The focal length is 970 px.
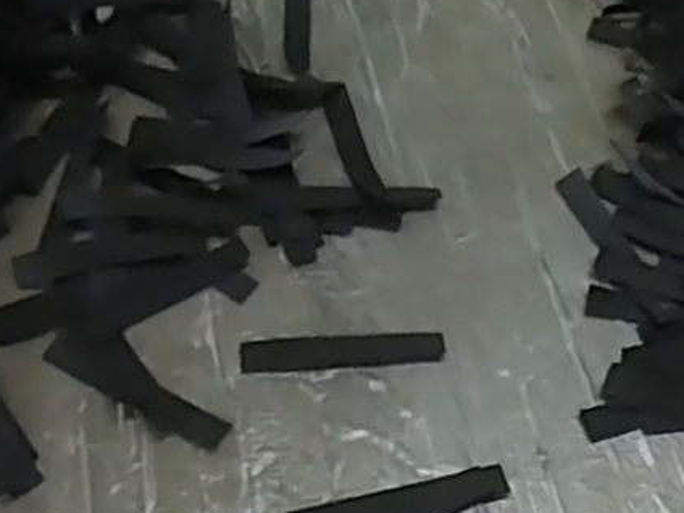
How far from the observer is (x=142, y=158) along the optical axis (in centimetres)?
49.5

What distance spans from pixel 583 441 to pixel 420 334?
0.283 ft

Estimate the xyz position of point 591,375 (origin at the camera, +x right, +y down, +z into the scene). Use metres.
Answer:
(0.111, 0.053, 0.430)

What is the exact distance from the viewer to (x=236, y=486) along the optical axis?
1.334 feet

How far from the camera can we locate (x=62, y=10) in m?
0.538

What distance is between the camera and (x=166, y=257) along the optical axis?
46.8cm

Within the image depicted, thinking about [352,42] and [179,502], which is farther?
[352,42]

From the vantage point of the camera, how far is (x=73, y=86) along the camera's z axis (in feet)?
1.703

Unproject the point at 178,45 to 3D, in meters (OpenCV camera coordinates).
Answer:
(-0.091, -0.116, 0.539)

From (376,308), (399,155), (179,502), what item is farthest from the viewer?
(399,155)

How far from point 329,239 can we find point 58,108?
16.3 centimetres

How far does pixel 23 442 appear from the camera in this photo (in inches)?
16.41

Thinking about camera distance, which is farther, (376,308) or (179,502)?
(376,308)

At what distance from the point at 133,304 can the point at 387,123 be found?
0.163 m

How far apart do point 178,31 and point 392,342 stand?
0.741 feet

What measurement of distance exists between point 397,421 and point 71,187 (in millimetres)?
203

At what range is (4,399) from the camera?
1.404 feet

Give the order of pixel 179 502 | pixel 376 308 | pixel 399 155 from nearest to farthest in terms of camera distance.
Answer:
1. pixel 179 502
2. pixel 376 308
3. pixel 399 155

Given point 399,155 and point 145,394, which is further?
point 399,155

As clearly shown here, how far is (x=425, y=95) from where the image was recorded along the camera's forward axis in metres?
0.523

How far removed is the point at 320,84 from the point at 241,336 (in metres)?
0.149

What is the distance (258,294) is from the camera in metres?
0.458

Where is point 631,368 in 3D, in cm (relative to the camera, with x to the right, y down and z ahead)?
(12.7, 4.9, 42.1)
